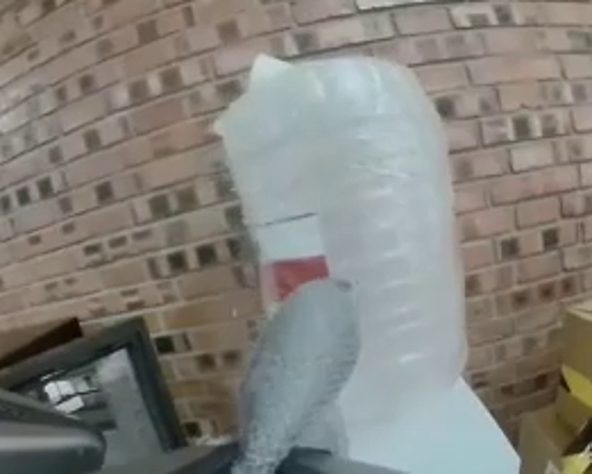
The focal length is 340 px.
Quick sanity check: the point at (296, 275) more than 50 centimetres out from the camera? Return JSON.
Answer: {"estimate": false}
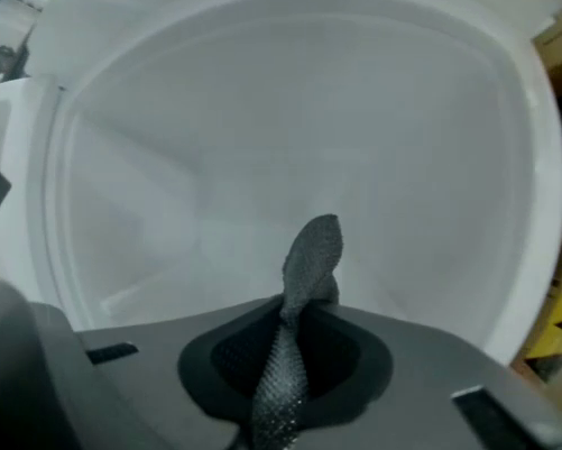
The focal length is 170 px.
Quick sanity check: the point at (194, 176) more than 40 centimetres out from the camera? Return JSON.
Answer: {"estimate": false}
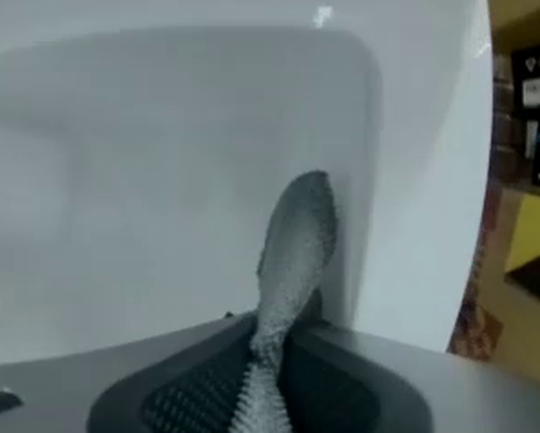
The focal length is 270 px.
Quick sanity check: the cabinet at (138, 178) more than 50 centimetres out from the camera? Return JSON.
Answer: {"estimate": false}
